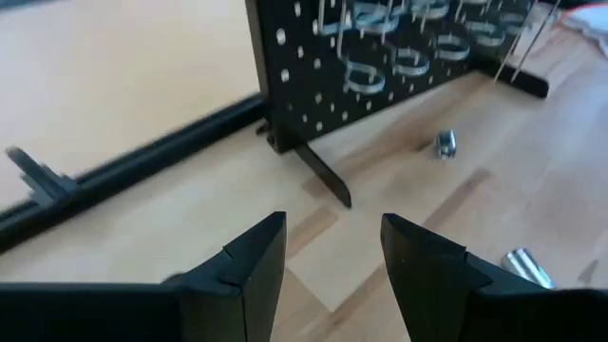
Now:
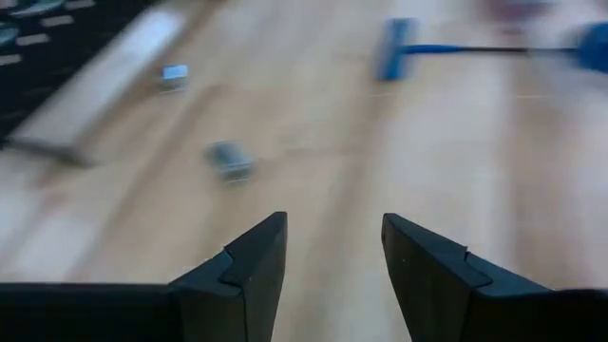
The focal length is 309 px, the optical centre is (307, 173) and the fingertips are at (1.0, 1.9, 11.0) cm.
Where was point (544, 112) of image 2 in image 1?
out of view
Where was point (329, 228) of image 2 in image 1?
out of view
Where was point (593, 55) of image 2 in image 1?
out of view
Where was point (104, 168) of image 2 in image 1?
[360, 211]
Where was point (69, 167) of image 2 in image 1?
[333, 194]
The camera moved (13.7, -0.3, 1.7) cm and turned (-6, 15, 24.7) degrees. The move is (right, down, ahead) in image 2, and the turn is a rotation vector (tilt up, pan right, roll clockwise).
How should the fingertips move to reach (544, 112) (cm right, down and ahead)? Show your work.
Same point in image 1: out of view, so can't triangulate
Depth by eye: about 18.5 cm
Right of the camera: about 14.5 cm
Down from the camera: about -3.7 cm
Offset = (right, down, depth) - fingertips = (14.5, -3.7, 18.5) - (1.0, 1.9, 11.0) = (13.5, -5.6, 7.5) cm
Would the fingertips close on that exact spot? no
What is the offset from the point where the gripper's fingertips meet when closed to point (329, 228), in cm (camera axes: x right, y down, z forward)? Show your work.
Same point in image 1: out of view, so can't triangulate
Depth by eye: about 16.5 cm
Right of the camera = (x - centre x) * depth / focal length = (329 - 307) * 16.5 / 309 = 1.2 cm
Down from the camera = (y - centre y) * depth / focal length = (228 - 173) * 16.5 / 309 = 2.9 cm
Offset = (right, down, depth) - fingertips = (1.2, 2.9, 16.5) - (1.0, 1.9, 11.0) = (0.2, 1.0, 5.5) cm
Would the fingertips close on that exact spot? no
